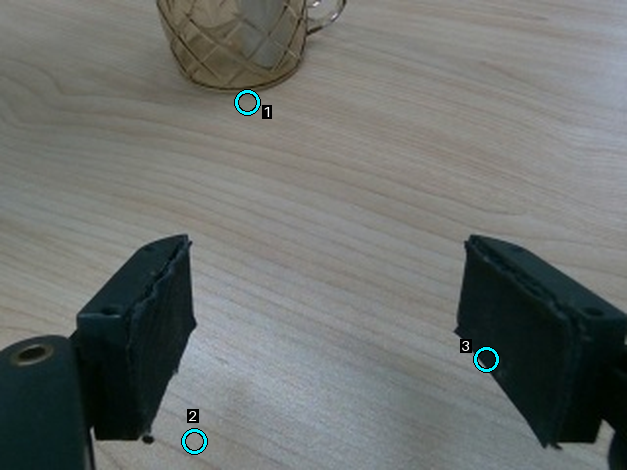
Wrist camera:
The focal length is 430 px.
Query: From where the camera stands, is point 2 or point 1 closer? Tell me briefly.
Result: Point 2 is in front.
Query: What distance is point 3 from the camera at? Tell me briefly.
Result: I'd estimate 9.1 cm.
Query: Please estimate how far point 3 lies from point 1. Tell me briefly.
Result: The distance is about 16.2 cm.
